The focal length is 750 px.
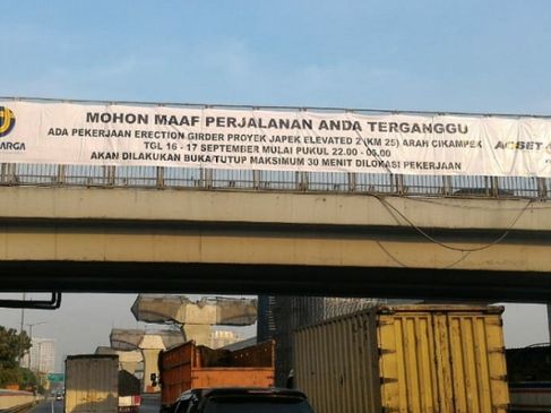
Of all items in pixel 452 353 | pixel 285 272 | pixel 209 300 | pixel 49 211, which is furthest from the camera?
pixel 209 300

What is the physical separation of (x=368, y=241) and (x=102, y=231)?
8091mm

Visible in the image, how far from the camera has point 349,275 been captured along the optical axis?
84.4ft

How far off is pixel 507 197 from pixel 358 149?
15.9 feet

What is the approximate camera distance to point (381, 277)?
85.8 feet

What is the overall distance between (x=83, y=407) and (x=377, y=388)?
24.5 m

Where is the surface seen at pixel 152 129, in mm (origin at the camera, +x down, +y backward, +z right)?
(-2203, -21428, -3531)

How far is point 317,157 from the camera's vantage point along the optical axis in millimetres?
21737

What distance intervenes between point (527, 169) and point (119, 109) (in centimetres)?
1236

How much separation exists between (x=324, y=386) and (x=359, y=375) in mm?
2162

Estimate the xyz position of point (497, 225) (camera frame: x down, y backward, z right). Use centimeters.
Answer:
(57, -2258, 661)

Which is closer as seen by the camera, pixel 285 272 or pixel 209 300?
pixel 285 272

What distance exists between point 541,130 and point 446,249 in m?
4.67

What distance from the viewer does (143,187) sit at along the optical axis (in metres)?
21.7

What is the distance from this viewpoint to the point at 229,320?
52340 mm

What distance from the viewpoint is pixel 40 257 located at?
2244 cm

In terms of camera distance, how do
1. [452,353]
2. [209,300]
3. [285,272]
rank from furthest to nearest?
[209,300] → [285,272] → [452,353]

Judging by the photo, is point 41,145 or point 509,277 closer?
point 41,145

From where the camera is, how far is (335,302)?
45.3 m

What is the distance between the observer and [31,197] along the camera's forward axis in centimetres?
2145

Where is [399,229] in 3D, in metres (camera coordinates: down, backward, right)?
(0.68, -22.91, 3.77)

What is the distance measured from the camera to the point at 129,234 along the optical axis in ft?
74.1

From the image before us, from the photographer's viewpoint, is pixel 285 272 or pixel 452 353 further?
pixel 285 272
